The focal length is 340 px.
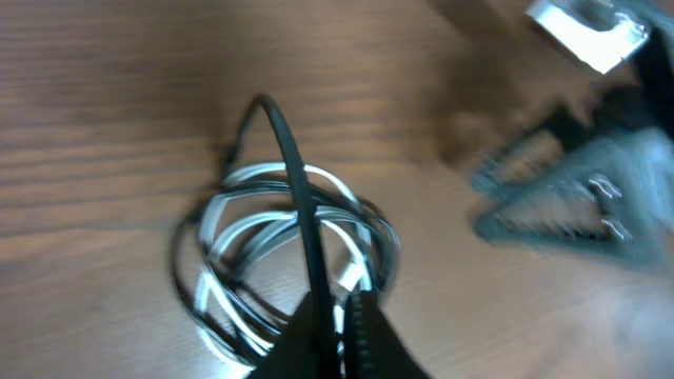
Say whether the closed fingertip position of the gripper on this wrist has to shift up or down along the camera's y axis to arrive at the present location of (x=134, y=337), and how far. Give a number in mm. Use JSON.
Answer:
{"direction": "down", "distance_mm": 55}

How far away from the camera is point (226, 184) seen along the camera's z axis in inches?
8.76

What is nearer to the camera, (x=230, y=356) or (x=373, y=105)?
(x=230, y=356)

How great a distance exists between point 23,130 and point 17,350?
12.2 centimetres

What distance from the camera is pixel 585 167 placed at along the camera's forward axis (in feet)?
0.486

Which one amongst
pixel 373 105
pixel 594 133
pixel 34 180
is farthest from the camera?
pixel 373 105

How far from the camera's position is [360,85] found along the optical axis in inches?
10.03

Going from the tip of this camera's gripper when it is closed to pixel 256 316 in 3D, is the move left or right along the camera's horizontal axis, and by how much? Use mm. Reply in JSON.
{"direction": "left", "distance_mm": 54}

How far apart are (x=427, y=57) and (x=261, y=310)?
22.7 centimetres

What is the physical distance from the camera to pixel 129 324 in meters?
0.203

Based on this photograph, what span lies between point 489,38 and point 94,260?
13.24 inches

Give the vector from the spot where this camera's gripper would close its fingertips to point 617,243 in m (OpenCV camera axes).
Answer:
(0.126, -0.010, 0.057)

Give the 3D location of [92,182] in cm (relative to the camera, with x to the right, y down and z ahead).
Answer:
(-14.6, -0.4, 20.0)

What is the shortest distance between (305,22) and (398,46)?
0.242ft

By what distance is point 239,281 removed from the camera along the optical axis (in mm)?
222

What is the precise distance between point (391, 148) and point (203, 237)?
0.479 ft

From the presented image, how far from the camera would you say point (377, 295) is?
24.8cm

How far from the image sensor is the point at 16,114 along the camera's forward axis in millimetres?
191

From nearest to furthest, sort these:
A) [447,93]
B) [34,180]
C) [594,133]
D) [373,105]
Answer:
1. [594,133]
2. [34,180]
3. [373,105]
4. [447,93]

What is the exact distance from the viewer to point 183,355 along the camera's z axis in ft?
0.692

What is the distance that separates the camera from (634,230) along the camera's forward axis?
0.146 meters

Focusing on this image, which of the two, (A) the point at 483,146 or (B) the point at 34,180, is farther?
(A) the point at 483,146

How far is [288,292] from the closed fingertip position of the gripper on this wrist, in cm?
14.5

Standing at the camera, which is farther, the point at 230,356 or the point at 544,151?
the point at 544,151

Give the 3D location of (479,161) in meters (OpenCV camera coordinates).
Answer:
(0.116, -0.024, 0.284)

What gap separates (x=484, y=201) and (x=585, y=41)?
149mm

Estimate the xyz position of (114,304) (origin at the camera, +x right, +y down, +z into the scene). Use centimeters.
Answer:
(-13.4, 6.8, 20.1)
